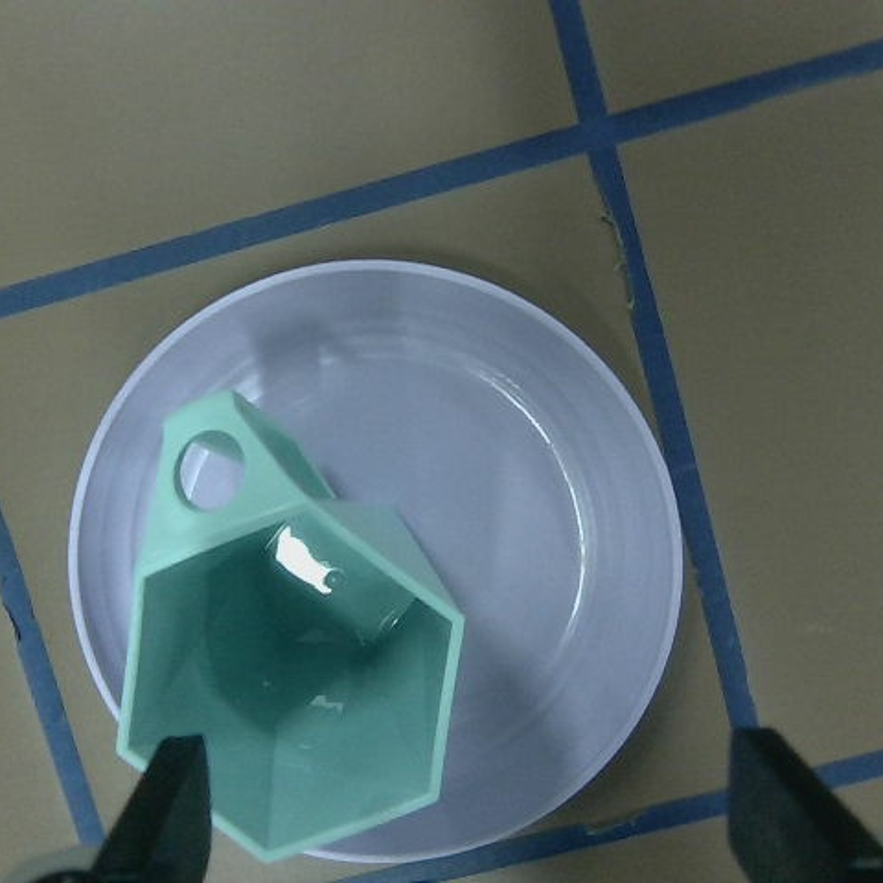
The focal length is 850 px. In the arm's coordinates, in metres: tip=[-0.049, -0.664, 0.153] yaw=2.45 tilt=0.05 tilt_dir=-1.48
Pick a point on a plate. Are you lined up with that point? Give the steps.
Plate: pixel (435, 394)
Spot straight below the gripper: (455, 670)
Error right in the image ≈ -0.004 m
Error up in the image ≈ 0.066 m
Image right, in the arm's axes = (cos(yaw), sin(yaw)) = (cos(2.45), sin(2.45)) = (-0.770, 0.638)
Image up, in the arm's axes = (-sin(yaw), cos(yaw)) = (-0.638, -0.770)
Move = error right × image right + error up × image up = -0.004 × (-0.770, 0.638) + 0.066 × (-0.638, -0.770) = (-0.039, -0.053) m
New position = tip + move = (-0.049, -0.664) + (-0.039, -0.053) = (-0.088, -0.717) m
Length of the move = √((-0.039)² + (-0.053)²) = 0.066 m
Lined up (within 0.02 m)? 0.066 ≥ 0.02, so no
